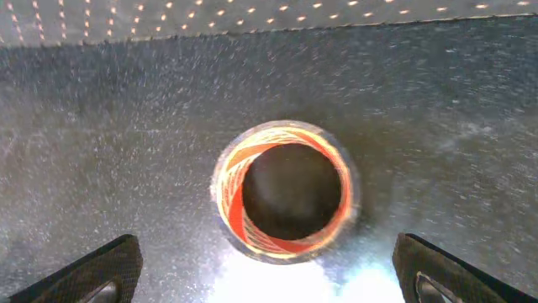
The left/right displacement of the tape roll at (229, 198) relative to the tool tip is 2.8 cm left.
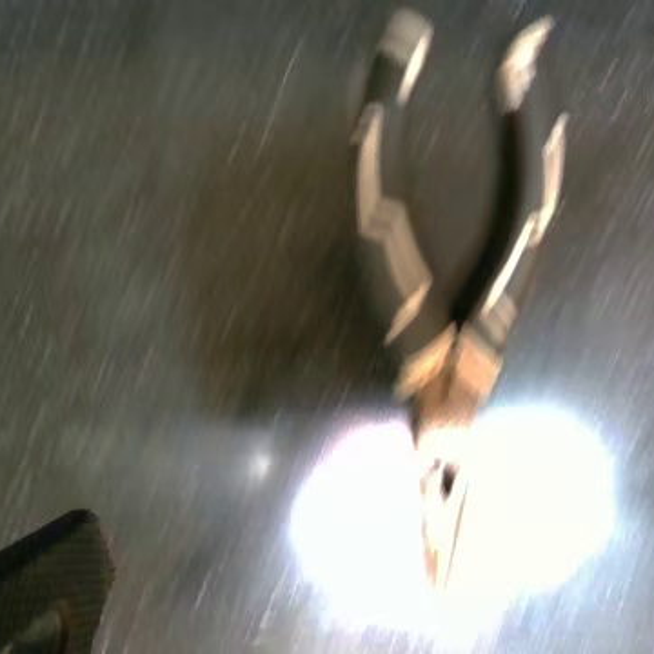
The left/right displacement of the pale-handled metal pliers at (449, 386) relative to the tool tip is 1.5 cm right.
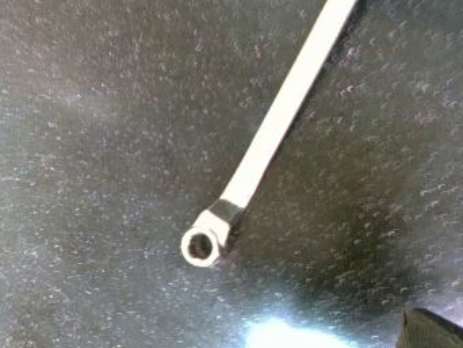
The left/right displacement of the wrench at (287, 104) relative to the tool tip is 4.3 cm right.
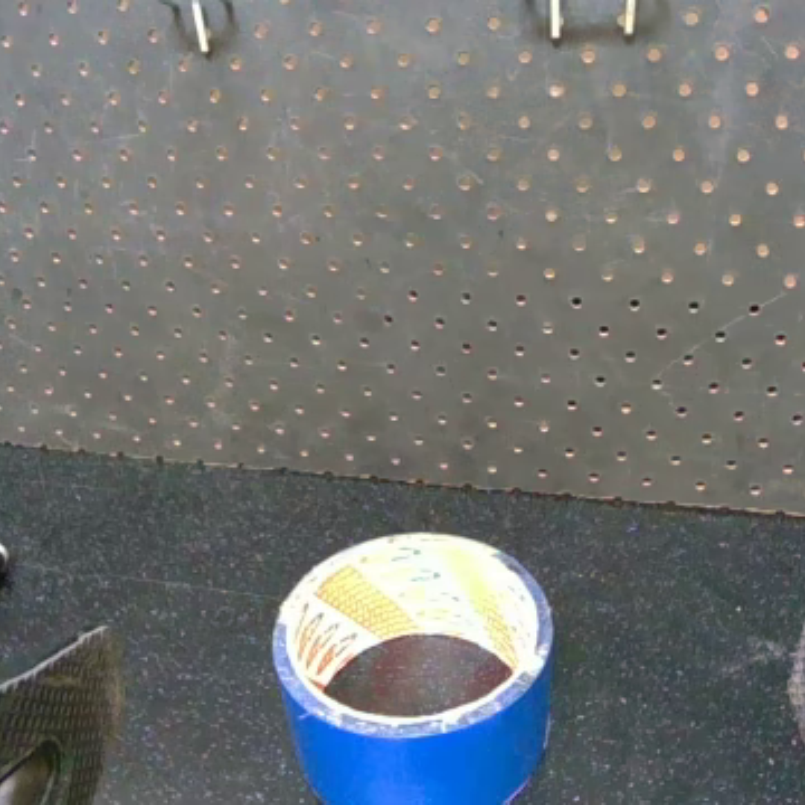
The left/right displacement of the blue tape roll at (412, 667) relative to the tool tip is 2.0 cm left.
